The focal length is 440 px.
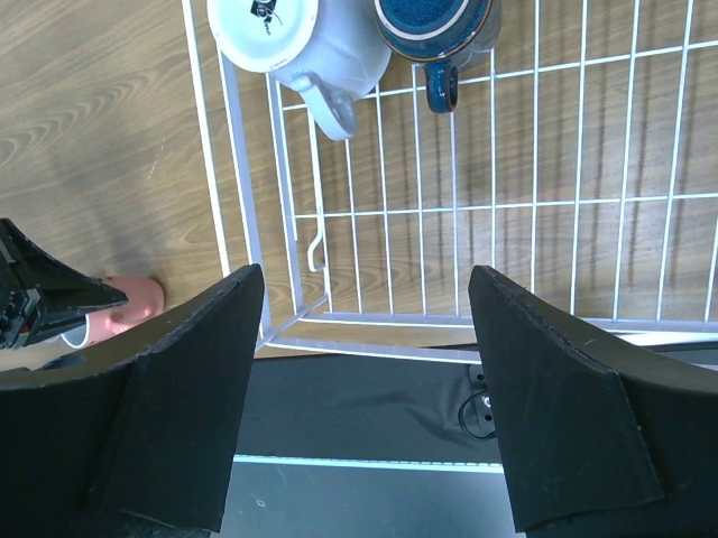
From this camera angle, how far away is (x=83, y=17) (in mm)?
444

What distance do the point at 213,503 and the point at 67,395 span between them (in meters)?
0.066

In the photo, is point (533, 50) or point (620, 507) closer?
point (620, 507)

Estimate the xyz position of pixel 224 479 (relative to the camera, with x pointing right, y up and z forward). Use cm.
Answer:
(-3.7, -5.2, 11.6)

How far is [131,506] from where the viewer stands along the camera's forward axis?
0.076m

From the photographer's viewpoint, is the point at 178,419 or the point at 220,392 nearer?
the point at 178,419

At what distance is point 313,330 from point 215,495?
0.299 meters

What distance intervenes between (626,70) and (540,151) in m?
0.073

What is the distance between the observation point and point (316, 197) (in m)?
0.385

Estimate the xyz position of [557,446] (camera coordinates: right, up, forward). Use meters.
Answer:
(0.039, -0.033, 0.088)

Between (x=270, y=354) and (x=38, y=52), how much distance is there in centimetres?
42.3

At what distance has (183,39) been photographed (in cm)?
41.0

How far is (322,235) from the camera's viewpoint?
39.2 cm

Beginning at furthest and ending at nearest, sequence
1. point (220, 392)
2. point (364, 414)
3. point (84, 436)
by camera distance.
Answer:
point (364, 414) > point (220, 392) > point (84, 436)

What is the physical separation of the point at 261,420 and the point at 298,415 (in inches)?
1.80

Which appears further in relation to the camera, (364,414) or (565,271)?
(364,414)

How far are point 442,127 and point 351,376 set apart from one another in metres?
0.231

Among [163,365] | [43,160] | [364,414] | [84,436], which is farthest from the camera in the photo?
[43,160]

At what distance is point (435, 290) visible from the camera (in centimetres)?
35.7

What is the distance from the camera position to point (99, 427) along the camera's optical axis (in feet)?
0.214

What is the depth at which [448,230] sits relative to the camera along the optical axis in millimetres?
347

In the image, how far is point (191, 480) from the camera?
97 mm

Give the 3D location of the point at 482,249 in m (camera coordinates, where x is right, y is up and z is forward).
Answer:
(0.093, 0.027, 0.339)
